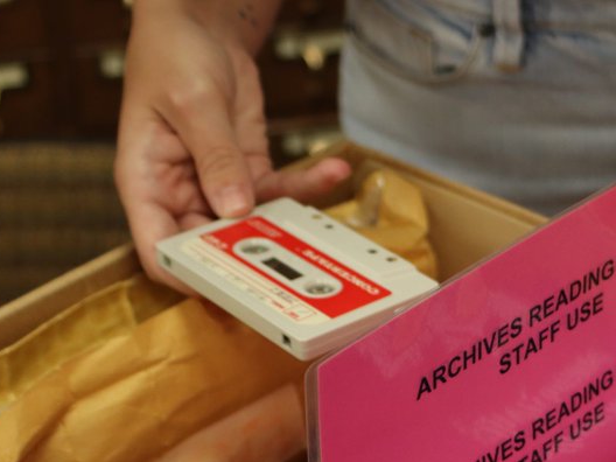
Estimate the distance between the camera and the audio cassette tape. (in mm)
Close to 861 millimeters.
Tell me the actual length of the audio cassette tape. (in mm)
It comes to about 110 millimeters.
